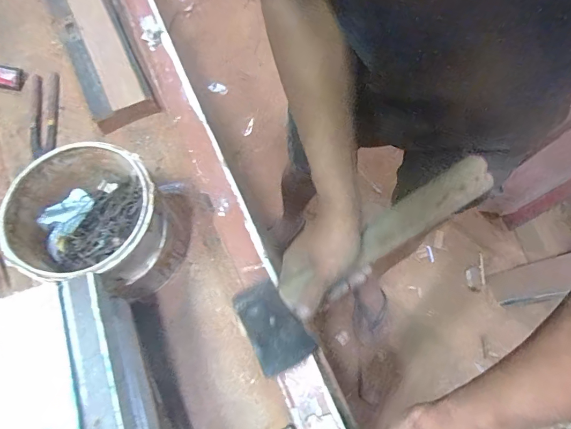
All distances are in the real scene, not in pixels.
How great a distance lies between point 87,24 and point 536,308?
1.39m

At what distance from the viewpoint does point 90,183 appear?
1.821ft

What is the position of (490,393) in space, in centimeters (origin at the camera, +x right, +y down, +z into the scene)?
(17.9, 15.6, 33.2)

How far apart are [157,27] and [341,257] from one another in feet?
1.73

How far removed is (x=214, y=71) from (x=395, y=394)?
1.35 meters

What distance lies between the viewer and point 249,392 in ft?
1.85

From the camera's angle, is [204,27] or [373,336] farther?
[204,27]

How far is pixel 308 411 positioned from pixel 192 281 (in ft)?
0.91

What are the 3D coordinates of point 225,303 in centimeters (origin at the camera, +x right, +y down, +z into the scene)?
(-9.7, 14.2, 60.7)

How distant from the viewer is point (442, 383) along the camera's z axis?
1.11 m

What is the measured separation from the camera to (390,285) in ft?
4.00

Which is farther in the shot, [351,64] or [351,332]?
[351,332]

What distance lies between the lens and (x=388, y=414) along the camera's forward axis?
3.543ft

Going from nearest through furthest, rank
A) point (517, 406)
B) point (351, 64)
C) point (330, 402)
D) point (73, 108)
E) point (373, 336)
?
point (517, 406) < point (351, 64) < point (330, 402) < point (73, 108) < point (373, 336)

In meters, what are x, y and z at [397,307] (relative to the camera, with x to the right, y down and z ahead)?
(0.353, 0.293, 1.202)

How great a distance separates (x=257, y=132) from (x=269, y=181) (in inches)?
8.19

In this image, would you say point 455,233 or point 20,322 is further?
point 455,233

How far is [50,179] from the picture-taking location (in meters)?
0.51

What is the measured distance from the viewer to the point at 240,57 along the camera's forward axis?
1579 millimetres

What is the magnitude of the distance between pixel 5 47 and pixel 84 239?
23.32 inches

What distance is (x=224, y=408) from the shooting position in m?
0.56

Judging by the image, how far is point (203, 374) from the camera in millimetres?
573

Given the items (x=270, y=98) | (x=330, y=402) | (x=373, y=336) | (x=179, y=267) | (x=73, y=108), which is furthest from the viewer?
(x=270, y=98)
